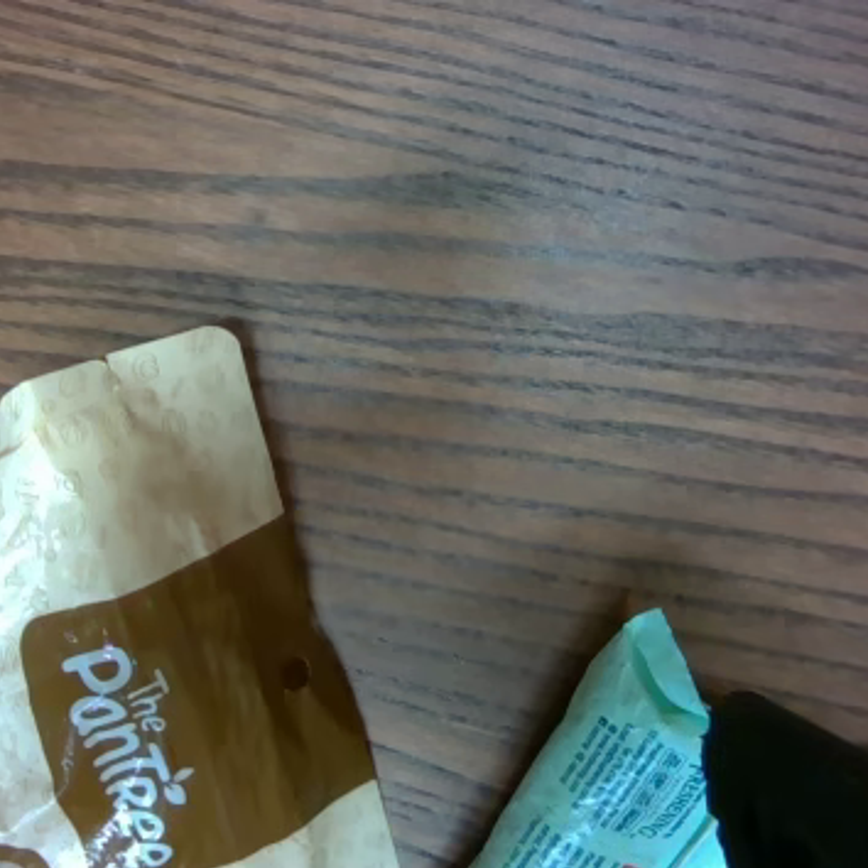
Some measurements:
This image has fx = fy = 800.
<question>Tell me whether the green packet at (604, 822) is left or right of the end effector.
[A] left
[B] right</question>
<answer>B</answer>
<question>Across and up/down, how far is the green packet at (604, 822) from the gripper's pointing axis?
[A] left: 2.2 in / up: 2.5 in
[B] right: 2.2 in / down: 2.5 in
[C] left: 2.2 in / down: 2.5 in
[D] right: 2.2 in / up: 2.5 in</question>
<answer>B</answer>
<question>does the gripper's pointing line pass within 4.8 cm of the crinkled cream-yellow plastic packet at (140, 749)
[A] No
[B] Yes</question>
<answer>A</answer>
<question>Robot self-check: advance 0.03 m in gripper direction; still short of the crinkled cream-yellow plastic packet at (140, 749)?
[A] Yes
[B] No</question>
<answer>A</answer>
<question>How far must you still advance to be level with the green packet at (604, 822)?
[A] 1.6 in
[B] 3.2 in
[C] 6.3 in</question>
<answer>A</answer>
